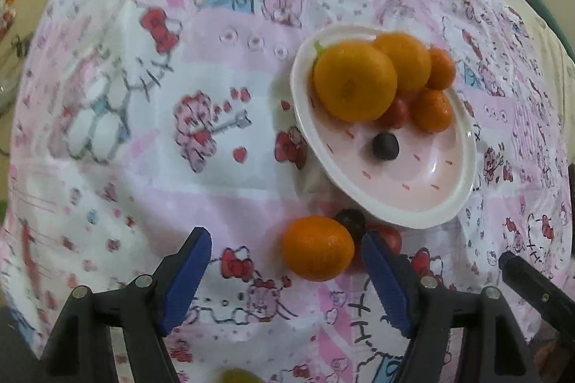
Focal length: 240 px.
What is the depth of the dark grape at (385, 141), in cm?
19.2
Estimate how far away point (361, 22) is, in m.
0.209
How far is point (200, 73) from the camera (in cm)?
15.7
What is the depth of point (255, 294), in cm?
14.3
